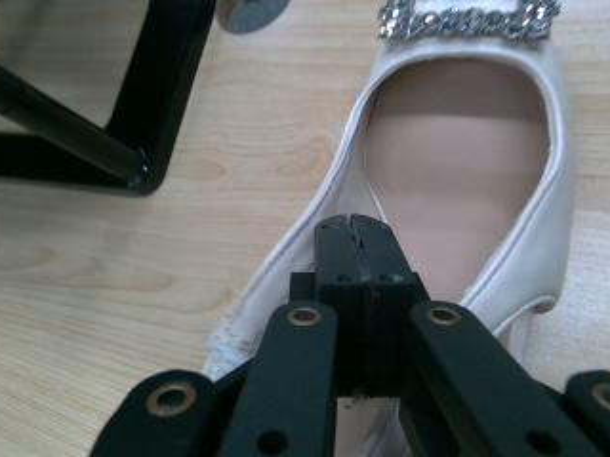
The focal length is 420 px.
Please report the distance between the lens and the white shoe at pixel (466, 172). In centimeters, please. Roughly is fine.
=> approx. 16 cm
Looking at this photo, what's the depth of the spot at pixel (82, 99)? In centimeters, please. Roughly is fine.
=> approx. 26 cm
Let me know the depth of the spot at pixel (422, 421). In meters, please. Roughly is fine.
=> approx. 0.07 m
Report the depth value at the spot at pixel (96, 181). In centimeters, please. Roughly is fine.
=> approx. 22 cm
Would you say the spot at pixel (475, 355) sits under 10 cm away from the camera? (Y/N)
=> Y
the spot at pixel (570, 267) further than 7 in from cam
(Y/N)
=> N
